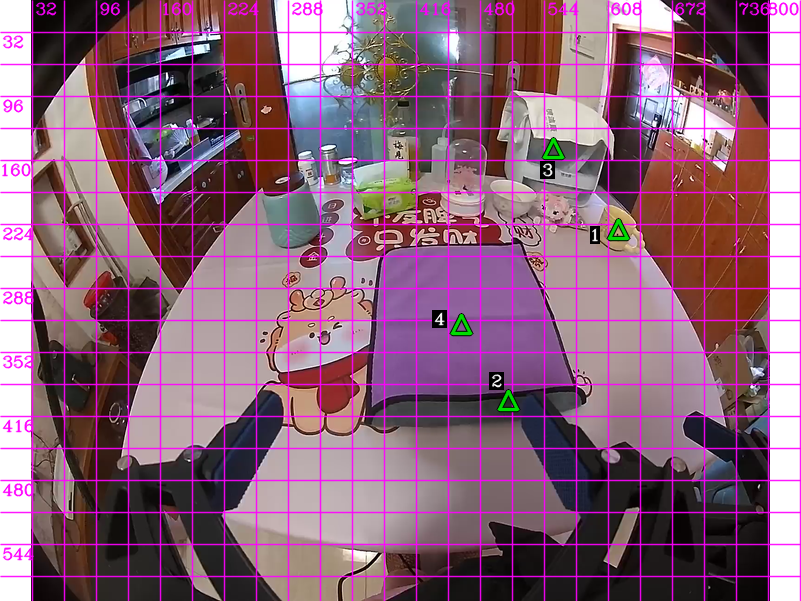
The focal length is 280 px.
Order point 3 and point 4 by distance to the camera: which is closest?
point 4
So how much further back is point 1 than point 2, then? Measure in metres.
roughly 0.175 m
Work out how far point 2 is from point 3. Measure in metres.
roughly 0.627 m
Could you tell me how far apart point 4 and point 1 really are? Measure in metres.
roughly 0.477 m
